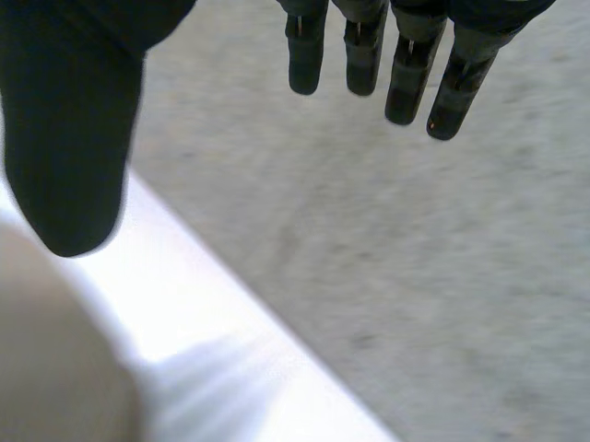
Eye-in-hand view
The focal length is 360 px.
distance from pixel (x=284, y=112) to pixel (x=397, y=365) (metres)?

About 0.414 metres.

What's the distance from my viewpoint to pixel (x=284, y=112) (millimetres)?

About 579 millimetres.

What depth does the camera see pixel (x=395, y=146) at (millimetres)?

About 516 millimetres.

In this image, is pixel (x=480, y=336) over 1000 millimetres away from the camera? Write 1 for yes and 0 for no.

0

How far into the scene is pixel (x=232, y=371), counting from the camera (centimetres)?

About 41.0 centimetres.

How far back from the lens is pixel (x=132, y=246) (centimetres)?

About 48.4 centimetres.

